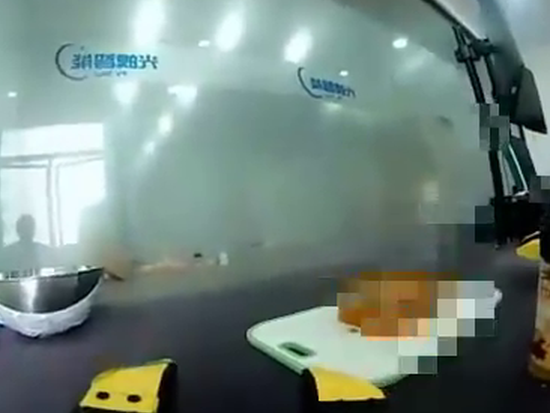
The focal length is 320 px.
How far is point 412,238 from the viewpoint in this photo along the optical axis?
3.739 ft

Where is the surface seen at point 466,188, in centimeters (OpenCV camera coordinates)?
(104.6, -11.6, 149.7)

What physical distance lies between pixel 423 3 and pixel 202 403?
2.38 metres

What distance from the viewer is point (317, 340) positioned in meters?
0.29

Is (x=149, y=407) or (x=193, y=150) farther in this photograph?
(x=193, y=150)

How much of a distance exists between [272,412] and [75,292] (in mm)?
303

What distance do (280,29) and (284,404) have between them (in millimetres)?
991

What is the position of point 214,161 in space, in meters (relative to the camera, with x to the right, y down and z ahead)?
(-0.140, -0.106, 0.728)

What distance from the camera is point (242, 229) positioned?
29.61 inches

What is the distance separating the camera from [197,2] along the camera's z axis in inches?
29.40

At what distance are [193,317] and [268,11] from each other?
2.993 feet

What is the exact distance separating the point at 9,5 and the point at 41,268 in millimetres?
677

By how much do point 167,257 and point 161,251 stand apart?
1.9cm

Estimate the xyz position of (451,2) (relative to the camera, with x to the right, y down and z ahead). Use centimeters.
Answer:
(142.1, -158.2, 179.0)

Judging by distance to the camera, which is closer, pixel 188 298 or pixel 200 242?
pixel 188 298

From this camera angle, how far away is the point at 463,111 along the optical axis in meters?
1.62

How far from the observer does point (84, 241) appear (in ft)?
1.82

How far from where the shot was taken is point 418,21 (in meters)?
1.51

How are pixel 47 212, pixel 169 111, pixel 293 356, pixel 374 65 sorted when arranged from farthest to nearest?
pixel 374 65 → pixel 169 111 → pixel 47 212 → pixel 293 356

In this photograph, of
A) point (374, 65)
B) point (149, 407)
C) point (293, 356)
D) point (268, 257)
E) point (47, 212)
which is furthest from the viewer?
point (374, 65)

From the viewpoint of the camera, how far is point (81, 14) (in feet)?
1.87

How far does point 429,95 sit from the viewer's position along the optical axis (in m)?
1.38

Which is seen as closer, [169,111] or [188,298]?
[188,298]
